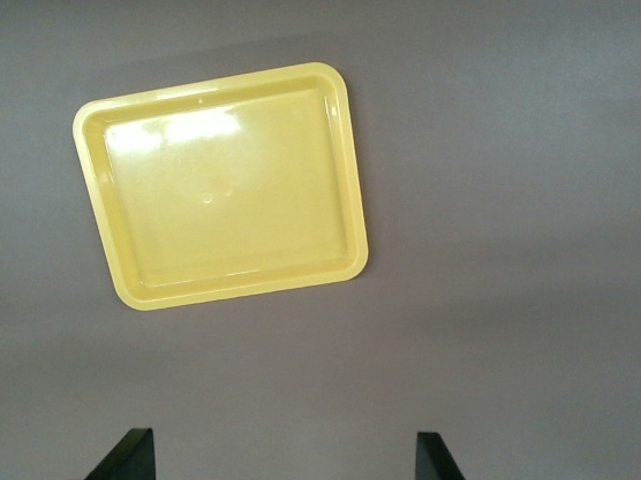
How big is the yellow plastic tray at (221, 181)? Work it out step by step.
True size ≈ 33.3 cm
Edges: (93, 208), (356, 167)
Apparent size = √((356 - 93)² + (208 - 167)²) = 266 px
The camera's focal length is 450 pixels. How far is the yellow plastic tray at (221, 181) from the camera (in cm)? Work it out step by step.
Distance from the camera = focal length × true size / apparent size = 450 × 33.3 / 266 = 56.3 cm
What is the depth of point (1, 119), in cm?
56.0
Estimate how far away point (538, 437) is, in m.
0.657
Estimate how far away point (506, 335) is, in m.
0.619
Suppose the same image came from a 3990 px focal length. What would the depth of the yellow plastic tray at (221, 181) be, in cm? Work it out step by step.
Distance from the camera = focal length × true size / apparent size = 3990 × 33.3 / 266 = 499.5 cm
